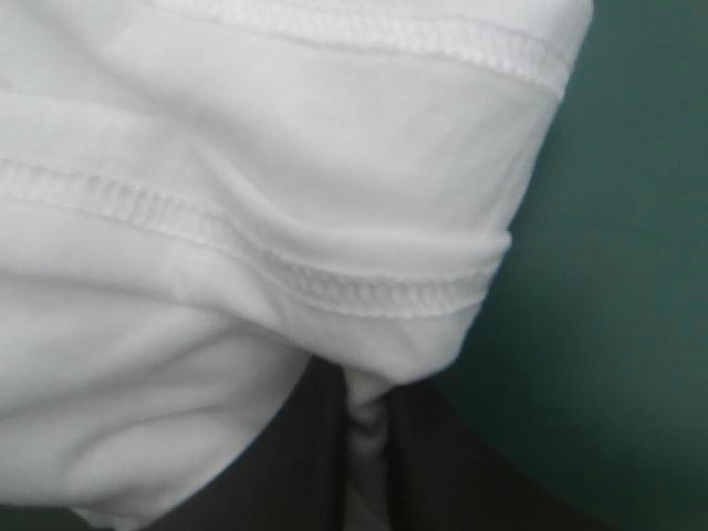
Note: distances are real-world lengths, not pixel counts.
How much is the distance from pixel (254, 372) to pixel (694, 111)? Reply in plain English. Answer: Looks like 0.110 m.
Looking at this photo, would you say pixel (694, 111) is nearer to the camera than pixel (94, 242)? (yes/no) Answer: No
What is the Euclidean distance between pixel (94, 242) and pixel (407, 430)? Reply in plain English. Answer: Straight line: 0.061 m.
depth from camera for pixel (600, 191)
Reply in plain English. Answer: About 0.124 m from the camera.
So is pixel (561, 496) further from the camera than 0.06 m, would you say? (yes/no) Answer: Yes
